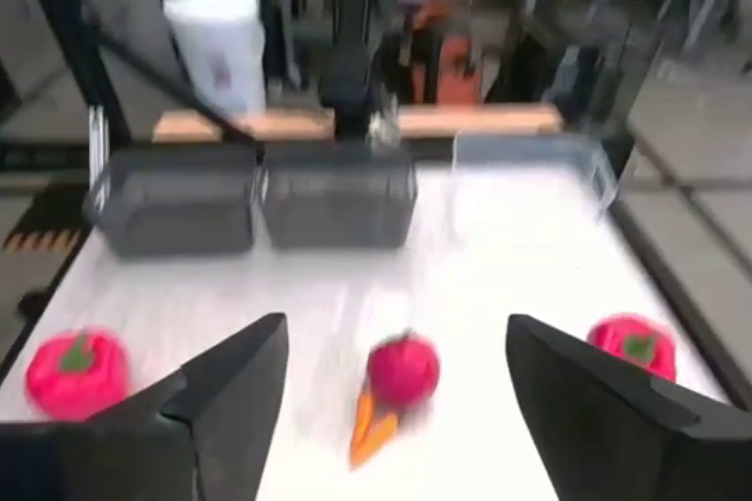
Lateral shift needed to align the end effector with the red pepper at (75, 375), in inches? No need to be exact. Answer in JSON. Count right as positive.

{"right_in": -10}

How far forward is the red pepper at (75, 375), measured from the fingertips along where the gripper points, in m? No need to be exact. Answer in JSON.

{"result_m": 0.22}

